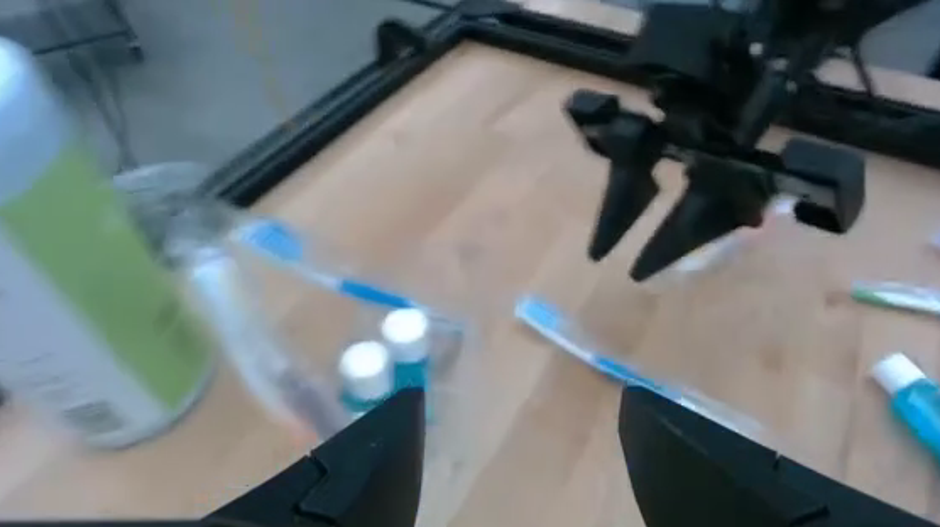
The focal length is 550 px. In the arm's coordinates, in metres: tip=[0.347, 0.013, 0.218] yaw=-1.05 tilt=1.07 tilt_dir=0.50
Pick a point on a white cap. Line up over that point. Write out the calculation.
White cap: pixel (895, 370)
Going straight down, the gripper lands: below the image
Error right in the image ≈ 0.274 m
Error up in the image ≈ 0.145 m
Image right, in the arm's axes = (cos(yaw), sin(yaw)) = (cos(-1.05), sin(-1.05)) = (0.498, -0.867)
Image up, in the arm's axes = (-sin(yaw), cos(yaw)) = (0.867, 0.498)
Move = error right × image right + error up × image up = 0.274 × (0.498, -0.867) + 0.145 × (0.867, 0.498) = (0.262, -0.165) m
Goal = tip + move = (0.347, 0.013) + (0.262, -0.165) = (0.609, -0.152) m
Length of the move = √(0.262² + (-0.165)²) = 0.310 m
Lined up to begin with (within 0.02 m)? 0.310 ≥ 0.02, so no
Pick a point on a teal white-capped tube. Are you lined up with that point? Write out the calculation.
Teal white-capped tube: pixel (929, 411)
Going straight down, the gripper lands: below the image
Error right in the image ≈ 0.279 m
Error up in the image ≈ 0.114 m
Image right, in the arm's axes = (cos(yaw), sin(yaw)) = (cos(-1.05), sin(-1.05)) = (0.498, -0.867)
Image up, in the arm's axes = (-sin(yaw), cos(yaw)) = (0.867, 0.498)
Move = error right × image right + error up × image up = 0.279 × (0.498, -0.867) + 0.114 × (0.867, 0.498) = (0.238, -0.185) m
Goal = tip + move = (0.347, 0.013) + (0.238, -0.185) = (0.585, -0.172) m
Length of the move = √(0.238² + (-0.185)²) = 0.301 m
Lined up (within 0.02 m)? 0.301 ≥ 0.02, so no
